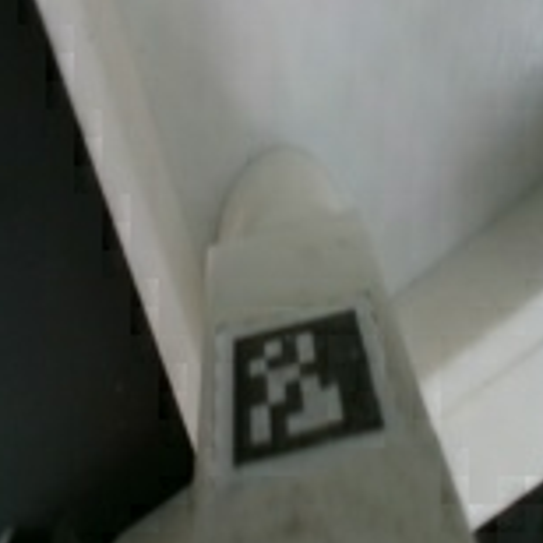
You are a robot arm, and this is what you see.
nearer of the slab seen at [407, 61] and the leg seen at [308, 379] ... the leg
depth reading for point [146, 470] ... 6.1 inches
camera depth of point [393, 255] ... 5.7 inches
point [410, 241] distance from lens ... 5.7 inches
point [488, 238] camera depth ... 5.6 inches
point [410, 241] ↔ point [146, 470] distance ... 3.1 inches
